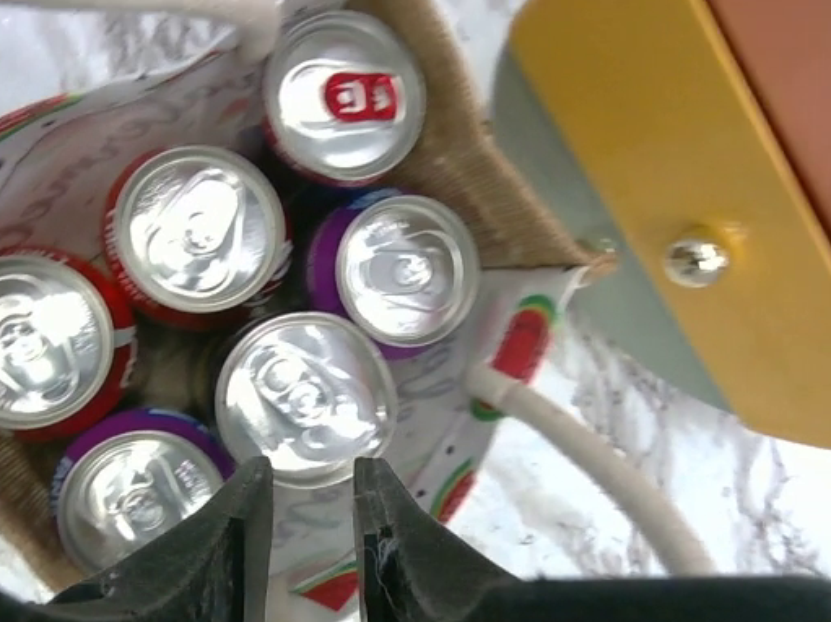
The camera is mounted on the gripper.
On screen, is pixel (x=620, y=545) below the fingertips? Yes.
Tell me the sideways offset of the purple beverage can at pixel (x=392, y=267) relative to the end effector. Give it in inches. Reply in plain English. From here, 1.0 inches right.
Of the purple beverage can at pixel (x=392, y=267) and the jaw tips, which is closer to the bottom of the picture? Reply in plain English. The jaw tips are closer to the bottom edge than the purple beverage can at pixel (x=392, y=267).
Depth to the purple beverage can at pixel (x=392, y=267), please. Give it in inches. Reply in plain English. Its depth is about 9.0 inches.
